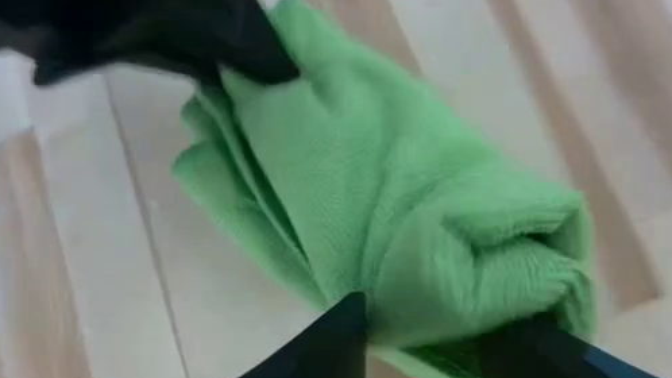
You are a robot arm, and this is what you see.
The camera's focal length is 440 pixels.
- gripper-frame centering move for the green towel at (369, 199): 1.3 cm to the left and 2.1 cm up.
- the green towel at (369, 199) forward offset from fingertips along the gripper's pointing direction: 3.0 cm.
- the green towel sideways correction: 1.3 cm to the left.
